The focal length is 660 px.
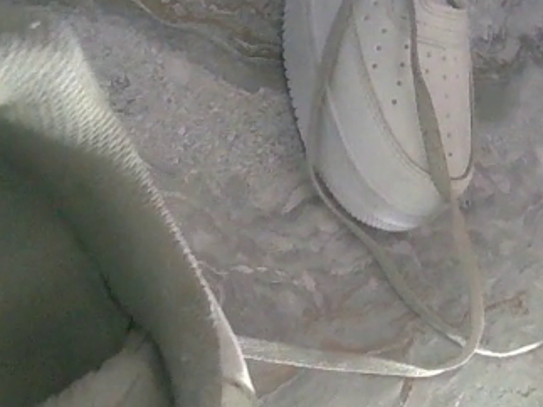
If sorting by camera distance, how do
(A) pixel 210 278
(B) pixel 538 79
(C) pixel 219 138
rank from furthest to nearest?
(B) pixel 538 79 → (C) pixel 219 138 → (A) pixel 210 278

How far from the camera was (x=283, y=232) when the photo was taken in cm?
29.2

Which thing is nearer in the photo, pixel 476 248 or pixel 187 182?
pixel 187 182

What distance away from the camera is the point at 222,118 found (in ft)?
0.965

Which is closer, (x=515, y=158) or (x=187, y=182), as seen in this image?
(x=187, y=182)

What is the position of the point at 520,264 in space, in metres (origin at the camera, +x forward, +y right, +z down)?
(0.365, 0.142, 0.035)

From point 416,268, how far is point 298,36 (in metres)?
0.124

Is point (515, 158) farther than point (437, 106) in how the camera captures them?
Yes

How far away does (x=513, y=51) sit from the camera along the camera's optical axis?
417 mm

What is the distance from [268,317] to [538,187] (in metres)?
0.209

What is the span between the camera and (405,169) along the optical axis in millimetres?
277

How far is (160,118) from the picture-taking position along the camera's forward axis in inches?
10.99

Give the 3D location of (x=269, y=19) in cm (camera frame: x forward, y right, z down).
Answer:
(32.3, 0.0, -8.6)

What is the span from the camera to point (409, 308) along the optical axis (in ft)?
1.036

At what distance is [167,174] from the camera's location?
0.273 m

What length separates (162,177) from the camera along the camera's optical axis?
271 millimetres

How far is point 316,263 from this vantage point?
0.296 meters

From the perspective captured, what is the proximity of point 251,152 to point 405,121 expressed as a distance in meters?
0.069

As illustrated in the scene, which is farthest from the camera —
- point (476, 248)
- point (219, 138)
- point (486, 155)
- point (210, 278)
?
point (486, 155)

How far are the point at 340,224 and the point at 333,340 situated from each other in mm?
55

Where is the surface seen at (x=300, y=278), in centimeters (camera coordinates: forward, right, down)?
(29.0, 1.3, 3.3)

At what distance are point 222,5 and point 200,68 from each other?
0.035 m

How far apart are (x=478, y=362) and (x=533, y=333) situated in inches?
1.93
